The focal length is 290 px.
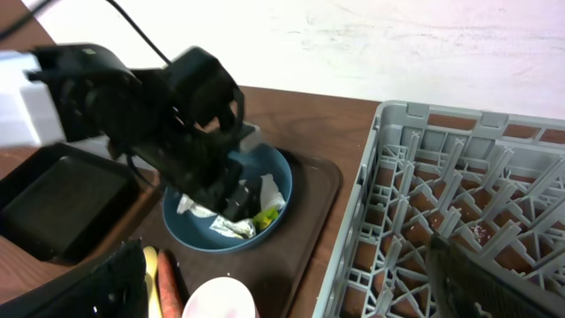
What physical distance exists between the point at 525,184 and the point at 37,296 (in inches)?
20.30

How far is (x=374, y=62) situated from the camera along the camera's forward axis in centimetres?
51.9

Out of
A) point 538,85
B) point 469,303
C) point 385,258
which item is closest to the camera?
point 469,303

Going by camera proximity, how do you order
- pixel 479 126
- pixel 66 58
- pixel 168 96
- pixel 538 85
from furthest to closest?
1. pixel 538 85
2. pixel 479 126
3. pixel 168 96
4. pixel 66 58

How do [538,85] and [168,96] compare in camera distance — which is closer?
[168,96]

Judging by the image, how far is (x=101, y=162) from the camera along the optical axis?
570 millimetres

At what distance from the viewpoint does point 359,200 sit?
1.176 feet

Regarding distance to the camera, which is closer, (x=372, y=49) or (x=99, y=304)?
(x=99, y=304)

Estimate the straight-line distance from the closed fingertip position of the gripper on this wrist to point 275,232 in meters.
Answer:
0.340

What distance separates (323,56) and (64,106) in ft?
1.471

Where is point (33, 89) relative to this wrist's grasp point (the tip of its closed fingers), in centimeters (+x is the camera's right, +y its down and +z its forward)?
(-16.8, -8.1, 9.9)

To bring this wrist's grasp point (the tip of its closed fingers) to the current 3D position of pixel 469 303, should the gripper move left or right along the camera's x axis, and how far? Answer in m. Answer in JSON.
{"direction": "right", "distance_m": 0.047}

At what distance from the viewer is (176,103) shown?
0.282m

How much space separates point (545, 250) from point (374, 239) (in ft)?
0.639

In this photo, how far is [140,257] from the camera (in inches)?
3.75

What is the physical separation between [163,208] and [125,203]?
0.121 metres

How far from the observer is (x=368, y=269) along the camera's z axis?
36.6 cm

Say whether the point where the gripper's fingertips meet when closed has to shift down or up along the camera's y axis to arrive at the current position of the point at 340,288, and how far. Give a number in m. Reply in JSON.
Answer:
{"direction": "down", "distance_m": 0.111}

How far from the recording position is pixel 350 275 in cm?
36.8

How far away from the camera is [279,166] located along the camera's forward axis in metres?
0.461

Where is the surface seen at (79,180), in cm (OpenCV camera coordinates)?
(-40.2, 4.6, 57.1)

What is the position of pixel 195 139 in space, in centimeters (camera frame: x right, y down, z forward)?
(-9.4, -2.1, 32.0)

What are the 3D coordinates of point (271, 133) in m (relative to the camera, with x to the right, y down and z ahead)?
(-0.016, -0.047, 0.571)

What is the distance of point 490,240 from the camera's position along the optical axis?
0.341m

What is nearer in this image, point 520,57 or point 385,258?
point 385,258

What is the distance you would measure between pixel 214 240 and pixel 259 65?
0.387 meters

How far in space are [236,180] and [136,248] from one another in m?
0.265
